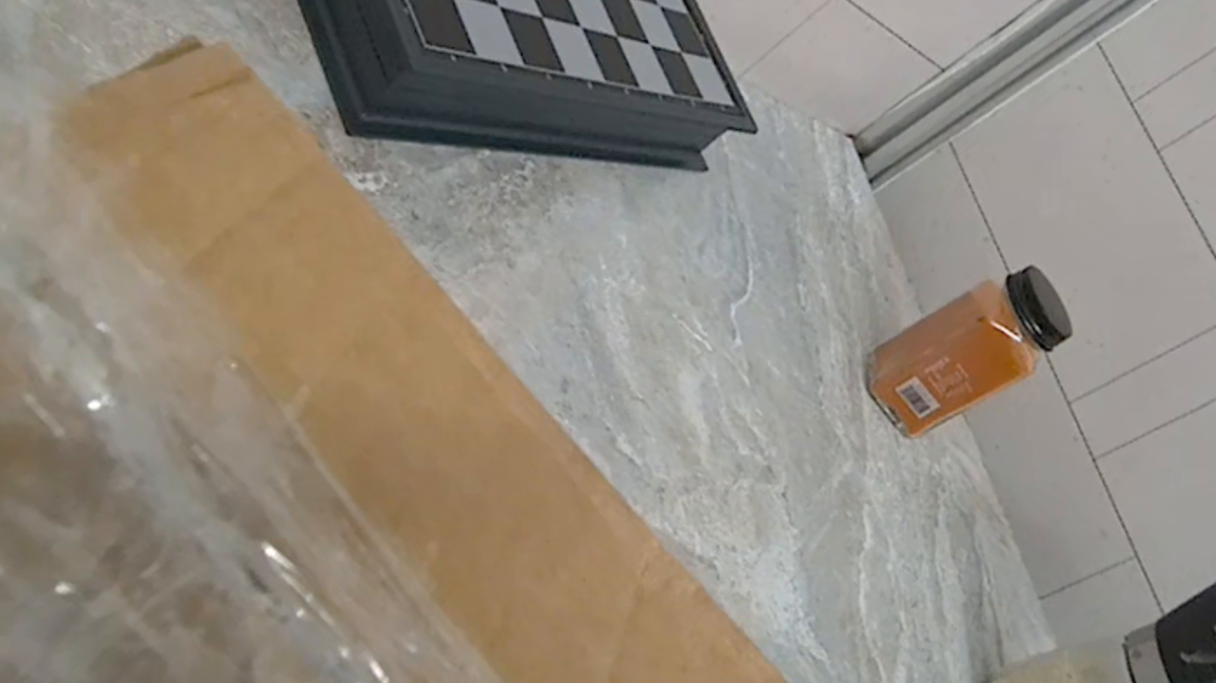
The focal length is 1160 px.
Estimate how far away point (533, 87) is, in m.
0.47
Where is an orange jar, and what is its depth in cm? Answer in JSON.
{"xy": [962, 354], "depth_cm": 63.1}
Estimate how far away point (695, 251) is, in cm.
58.7
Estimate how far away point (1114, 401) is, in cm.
76.2
